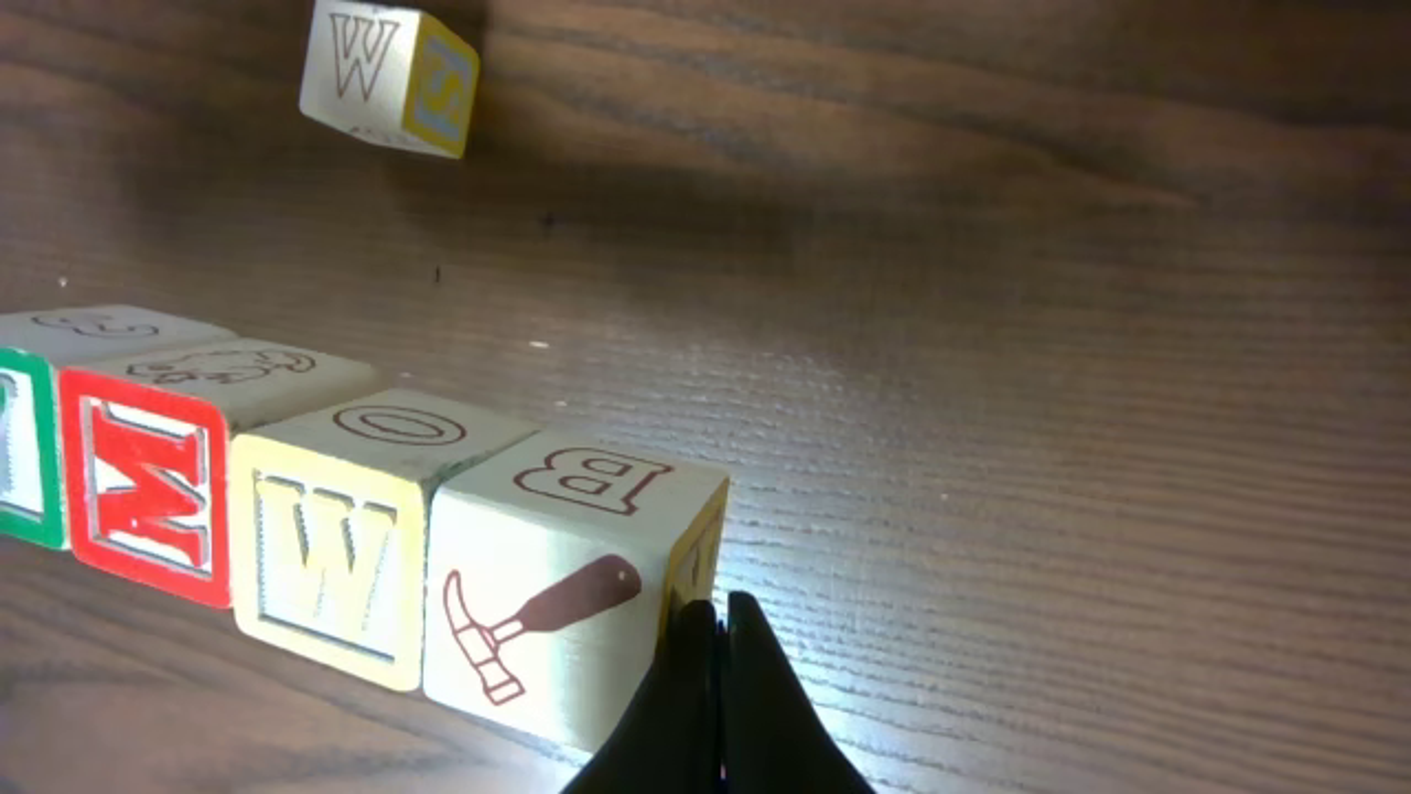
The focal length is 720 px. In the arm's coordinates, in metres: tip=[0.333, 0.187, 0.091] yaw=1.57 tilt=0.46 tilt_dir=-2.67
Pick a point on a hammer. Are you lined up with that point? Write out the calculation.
Hammer: at (600, 585)
Spot straight below the gripper: (781, 517)
Offset right in the image: about -0.007 m
Offset up in the image: about 0.014 m, after correcting for the viewing angle (in raw pixels, the point is below the landing spot)
Image right, in the arm's axes = (cos(yaw), sin(yaw)) = (cos(1.57), sin(1.57)) = (0.001, 1.000)
Image up, in the arm's axes = (-sin(yaw), cos(yaw)) = (-1.000, 0.001)
Move = offset right * image right + offset up * image up = -0.007 * (0.001, 1.000) + 0.014 * (-1.000, 0.001) = (-0.014, -0.007) m
Goal = tip + move = (0.333, 0.187) + (-0.014, -0.007) = (0.319, 0.180) m
Distance to move = sqrt((-0.014)^2 + (-0.007)^2) = 0.016 m
Lined up (within 0.02 m)? 0.016 < 0.02, so yes
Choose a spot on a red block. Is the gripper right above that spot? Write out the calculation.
Red block: at (144, 433)
Spot straight below the gripper: (781, 517)
Offset right in the image: about -0.075 m
Offset up in the image: about 0.029 m
Image right, in the arm's axes = (cos(yaw), sin(yaw)) = (cos(1.57), sin(1.57)) = (0.001, 1.000)
Image up, in the arm's axes = (-sin(yaw), cos(yaw)) = (-1.000, 0.001)
Move = offset right * image right + offset up * image up = -0.075 * (0.001, 1.000) + 0.029 * (-1.000, 0.001) = (-0.029, -0.075) m
Goal = tip + move = (0.333, 0.187) + (-0.029, -0.075) = (0.304, 0.112) m
Distance to move = sqrt((-0.029)^2 + (-0.075)^2) = 0.080 m
Lined up (within 0.02 m)? 0.080 >= 0.02, so no
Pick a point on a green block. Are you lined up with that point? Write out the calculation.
Green block: at (36, 455)
Spot straight below the gripper: (781, 517)
Offset right in the image: about -0.101 m
Offset up in the image: about 0.024 m
Image right, in the arm's axes = (cos(yaw), sin(yaw)) = (cos(1.57), sin(1.57)) = (0.001, 1.000)
Image up, in the arm's axes = (-sin(yaw), cos(yaw)) = (-1.000, 0.001)
Move = offset right * image right + offset up * image up = -0.101 * (0.001, 1.000) + 0.024 * (-1.000, 0.001) = (-0.024, -0.101) m
Goal = tip + move = (0.333, 0.187) + (-0.024, -0.101) = (0.309, 0.086) m
Distance to move = sqrt((-0.024)^2 + (-0.101)^2) = 0.104 m
Lined up (within 0.02 m)? 0.104 >= 0.02, so no
